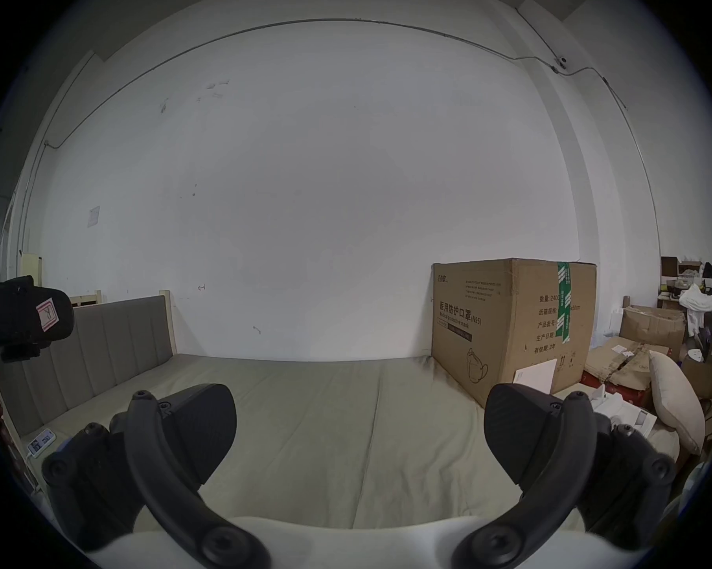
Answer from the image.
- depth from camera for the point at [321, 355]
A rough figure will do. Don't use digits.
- Forty-four inches.
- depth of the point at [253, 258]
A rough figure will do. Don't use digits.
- Forty-two inches.
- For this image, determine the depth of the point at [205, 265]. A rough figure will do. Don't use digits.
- Forty-one inches.
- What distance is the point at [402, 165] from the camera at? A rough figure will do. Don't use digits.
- Forty-three inches.
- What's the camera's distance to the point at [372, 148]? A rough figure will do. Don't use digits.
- Forty-two inches.
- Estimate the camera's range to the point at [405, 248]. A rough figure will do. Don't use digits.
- Forty-four inches.
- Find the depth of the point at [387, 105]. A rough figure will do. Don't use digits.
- Forty-one inches.
